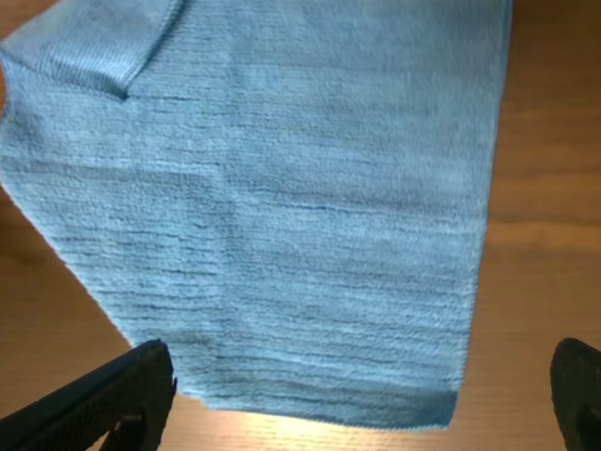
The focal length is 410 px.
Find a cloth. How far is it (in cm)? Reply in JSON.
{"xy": [243, 142], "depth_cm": 24.1}
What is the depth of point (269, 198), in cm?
24.3
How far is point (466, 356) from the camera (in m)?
0.240
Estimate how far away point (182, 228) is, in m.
0.251
